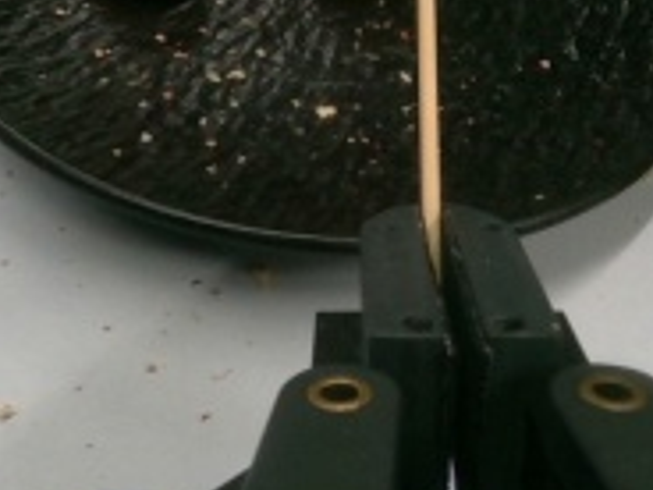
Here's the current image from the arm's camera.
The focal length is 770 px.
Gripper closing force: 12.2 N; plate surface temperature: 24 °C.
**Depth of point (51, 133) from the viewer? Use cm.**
16.0 centimetres

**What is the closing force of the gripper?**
The gripper's closing force is 12.2 N.

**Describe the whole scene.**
A dark two-jawed gripper comes in from the bottom of the view, pinching a thin, light wooden stick. Behind it is a round black plate with a rough texture and pale crumbs on it. The plate rests on a white surface that also has some small crumbs on it.

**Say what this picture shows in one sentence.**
A dark gripper holds a thin wooden stick over a black textured plate scattered with crumbs.

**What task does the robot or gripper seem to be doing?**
Handling a thin wooden stick

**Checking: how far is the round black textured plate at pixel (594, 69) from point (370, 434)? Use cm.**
16.8 centimetres

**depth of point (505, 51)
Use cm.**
21.4 centimetres

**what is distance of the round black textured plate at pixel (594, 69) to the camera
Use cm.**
20.5 centimetres

